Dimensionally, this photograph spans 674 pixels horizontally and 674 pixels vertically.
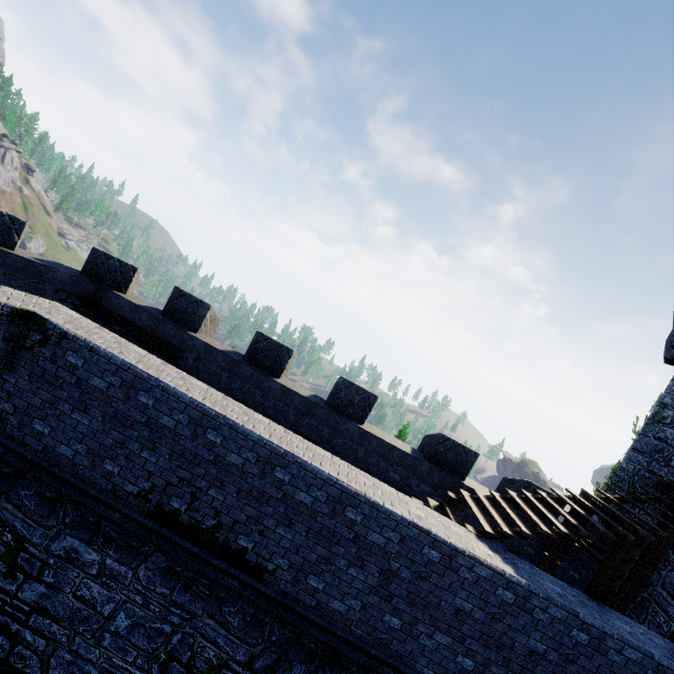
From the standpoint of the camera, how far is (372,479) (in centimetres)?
704

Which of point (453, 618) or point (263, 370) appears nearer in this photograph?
point (453, 618)

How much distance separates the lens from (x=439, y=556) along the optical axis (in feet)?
20.4

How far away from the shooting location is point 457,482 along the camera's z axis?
10.1m

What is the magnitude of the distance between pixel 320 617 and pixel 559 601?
14.5 ft

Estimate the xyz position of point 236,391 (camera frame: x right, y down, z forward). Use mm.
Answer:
(-3103, 1673, 10398)

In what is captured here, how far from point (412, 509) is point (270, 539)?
2807 mm

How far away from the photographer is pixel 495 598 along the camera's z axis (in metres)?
6.20

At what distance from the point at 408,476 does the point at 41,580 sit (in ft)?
29.6

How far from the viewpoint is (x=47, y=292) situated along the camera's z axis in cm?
982

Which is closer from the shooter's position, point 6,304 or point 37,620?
point 6,304

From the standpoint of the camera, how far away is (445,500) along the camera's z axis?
27.9ft

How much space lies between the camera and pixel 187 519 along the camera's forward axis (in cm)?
645

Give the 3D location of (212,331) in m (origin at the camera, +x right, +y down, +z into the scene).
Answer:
(-4.35, -0.20, 11.74)

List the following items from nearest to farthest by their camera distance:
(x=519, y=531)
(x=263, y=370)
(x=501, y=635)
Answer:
1. (x=501, y=635)
2. (x=519, y=531)
3. (x=263, y=370)

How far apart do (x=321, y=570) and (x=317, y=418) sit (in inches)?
173

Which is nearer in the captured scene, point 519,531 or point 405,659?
point 405,659

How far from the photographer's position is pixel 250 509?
6.37 m

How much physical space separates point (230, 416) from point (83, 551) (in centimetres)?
451

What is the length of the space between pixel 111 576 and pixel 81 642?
5.36ft

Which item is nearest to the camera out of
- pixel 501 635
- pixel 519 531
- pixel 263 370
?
pixel 501 635

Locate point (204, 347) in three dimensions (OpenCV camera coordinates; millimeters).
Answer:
(-4075, 308, 10391)

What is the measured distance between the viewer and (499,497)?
335 inches
